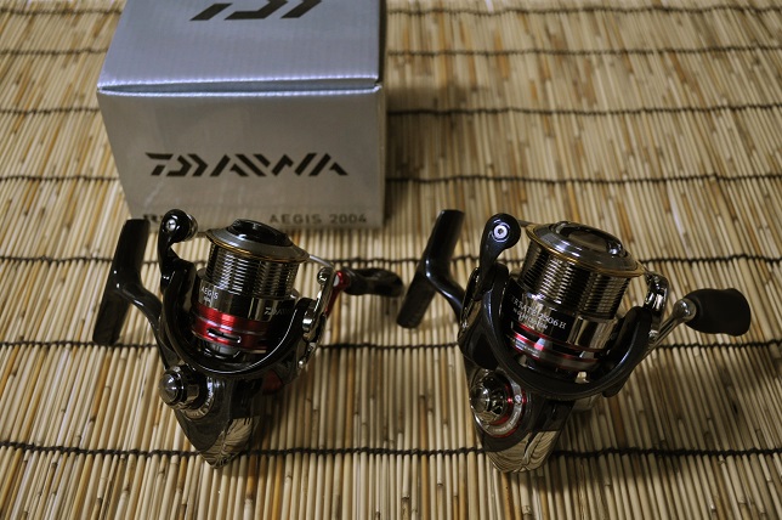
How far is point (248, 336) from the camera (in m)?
0.36
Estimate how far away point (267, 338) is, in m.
0.36
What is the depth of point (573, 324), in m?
0.35
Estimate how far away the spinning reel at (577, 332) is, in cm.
40.5
